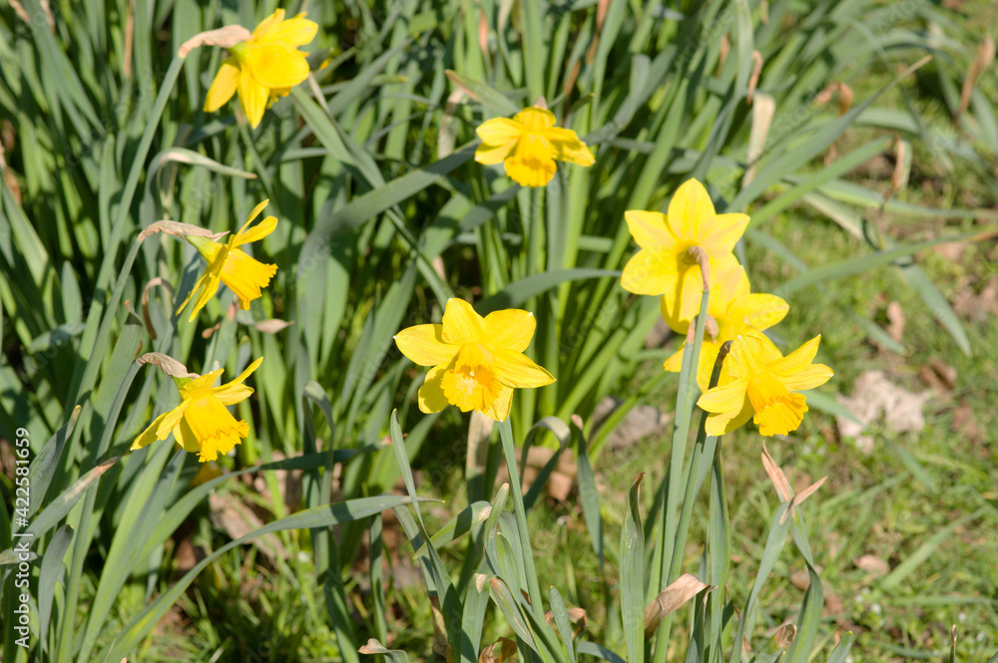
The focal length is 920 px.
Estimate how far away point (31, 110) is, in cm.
72.6
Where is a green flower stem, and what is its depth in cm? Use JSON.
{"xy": [521, 519], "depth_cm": 49.8}
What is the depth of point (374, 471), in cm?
71.8
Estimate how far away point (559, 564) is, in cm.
74.6
